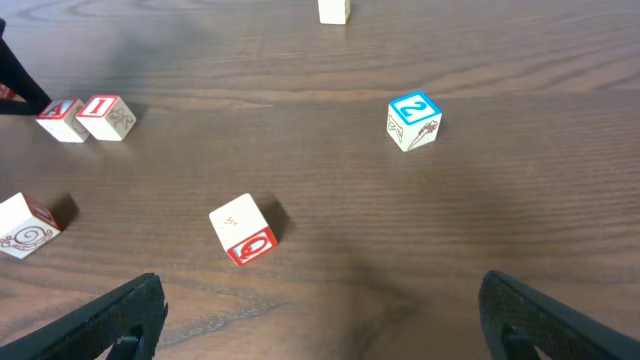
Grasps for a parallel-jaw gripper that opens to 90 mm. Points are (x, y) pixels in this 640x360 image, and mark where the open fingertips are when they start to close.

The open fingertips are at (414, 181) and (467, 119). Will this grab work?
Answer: No

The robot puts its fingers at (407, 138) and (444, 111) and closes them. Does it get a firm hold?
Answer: No

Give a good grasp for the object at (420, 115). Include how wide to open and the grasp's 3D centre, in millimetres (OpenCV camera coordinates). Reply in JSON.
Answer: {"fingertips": [[373, 139], [448, 120]], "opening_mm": 64, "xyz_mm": [76, -39, 262]}

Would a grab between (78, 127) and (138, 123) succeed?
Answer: No

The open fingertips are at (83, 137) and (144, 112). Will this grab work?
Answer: No

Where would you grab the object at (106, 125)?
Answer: [[97, 148], [128, 103]]

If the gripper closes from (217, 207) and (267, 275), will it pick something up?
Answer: Yes

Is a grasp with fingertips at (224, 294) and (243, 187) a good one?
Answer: Yes

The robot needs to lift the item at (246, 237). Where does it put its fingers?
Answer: [[212, 255], [279, 214]]

